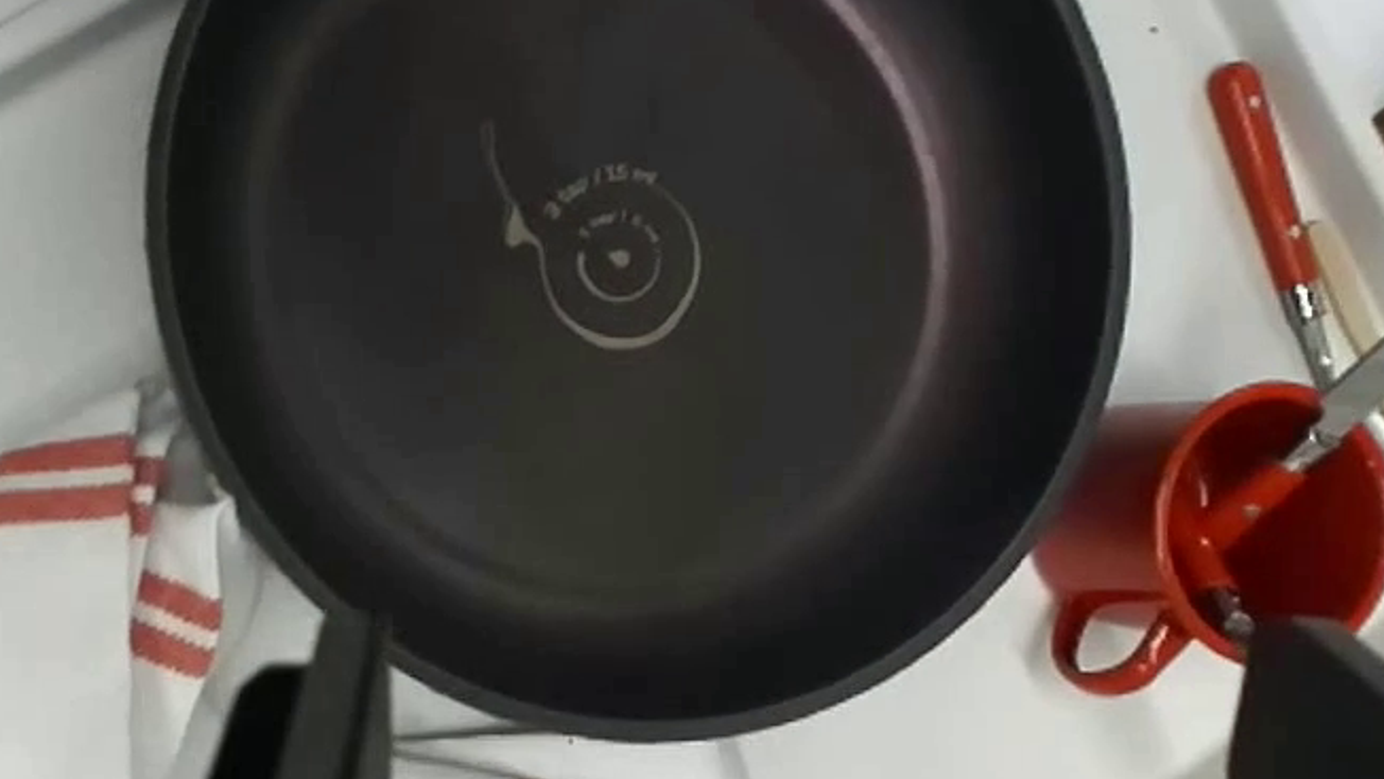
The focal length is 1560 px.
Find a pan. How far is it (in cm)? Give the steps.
Location: (639, 179)
Edges: (149, 232), (1126, 232)
Apparent size = 1126 - 149 = 977 px
Actual size ≈ 29.9 cm
Distance from the camera = focal length × actual size / apparent size = 1560 × 29.9 / 977 = 47.7 cm
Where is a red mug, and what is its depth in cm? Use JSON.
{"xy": [1177, 455], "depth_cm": 46.9}
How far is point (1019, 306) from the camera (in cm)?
51.1
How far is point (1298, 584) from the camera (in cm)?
50.4
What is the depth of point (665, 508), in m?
0.510
